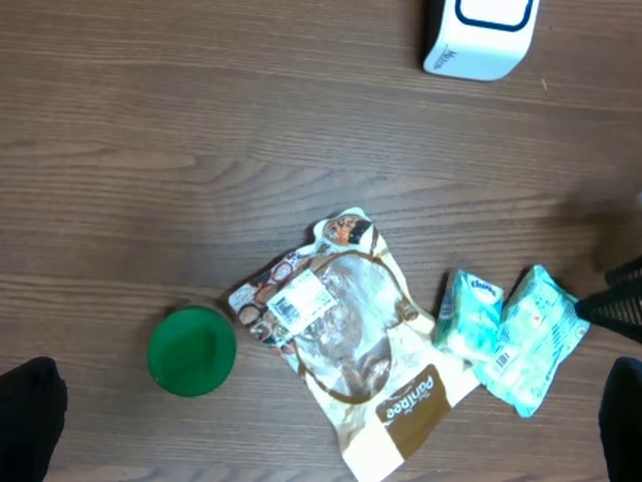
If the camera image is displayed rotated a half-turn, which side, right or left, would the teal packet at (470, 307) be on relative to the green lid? left
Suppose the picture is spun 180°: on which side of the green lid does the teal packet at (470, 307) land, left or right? left
